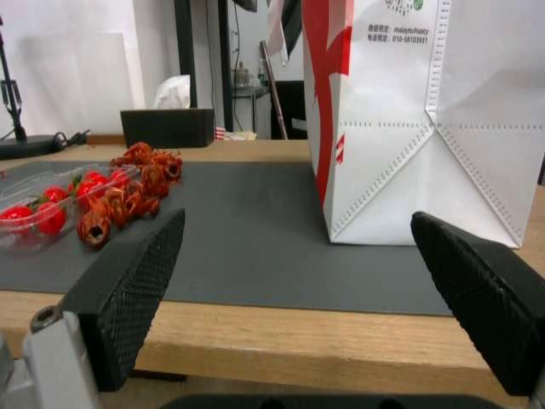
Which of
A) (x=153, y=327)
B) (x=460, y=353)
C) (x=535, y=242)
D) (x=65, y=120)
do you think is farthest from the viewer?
(x=65, y=120)

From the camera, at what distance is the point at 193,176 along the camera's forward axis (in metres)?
0.516

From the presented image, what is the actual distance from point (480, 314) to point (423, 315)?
125mm

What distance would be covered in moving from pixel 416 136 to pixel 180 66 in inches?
33.04

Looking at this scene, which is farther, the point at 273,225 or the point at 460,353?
the point at 273,225

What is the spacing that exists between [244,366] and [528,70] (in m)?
0.290

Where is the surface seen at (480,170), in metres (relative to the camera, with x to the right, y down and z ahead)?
(0.194, -0.023, 0.254)

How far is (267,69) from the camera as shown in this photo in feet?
8.292

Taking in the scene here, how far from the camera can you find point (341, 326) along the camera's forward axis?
189 millimetres

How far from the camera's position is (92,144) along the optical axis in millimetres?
822

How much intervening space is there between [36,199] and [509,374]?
490 millimetres

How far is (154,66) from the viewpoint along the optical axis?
33.89 inches

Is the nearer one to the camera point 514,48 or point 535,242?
point 514,48

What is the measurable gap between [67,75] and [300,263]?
0.922 meters

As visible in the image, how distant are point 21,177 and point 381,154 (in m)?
0.661

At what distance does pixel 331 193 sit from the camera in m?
0.278

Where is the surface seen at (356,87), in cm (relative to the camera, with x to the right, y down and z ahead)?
(7.6, -7.9, 24.7)

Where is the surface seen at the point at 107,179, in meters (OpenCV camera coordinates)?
(-0.249, -0.027, 0.410)

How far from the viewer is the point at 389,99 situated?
0.249 m

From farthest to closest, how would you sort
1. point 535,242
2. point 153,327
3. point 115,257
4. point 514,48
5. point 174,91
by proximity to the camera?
1. point 174,91
2. point 535,242
3. point 514,48
4. point 153,327
5. point 115,257

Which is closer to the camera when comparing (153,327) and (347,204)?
(153,327)

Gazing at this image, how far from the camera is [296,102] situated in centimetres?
274.8

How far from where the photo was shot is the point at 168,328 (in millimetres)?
196
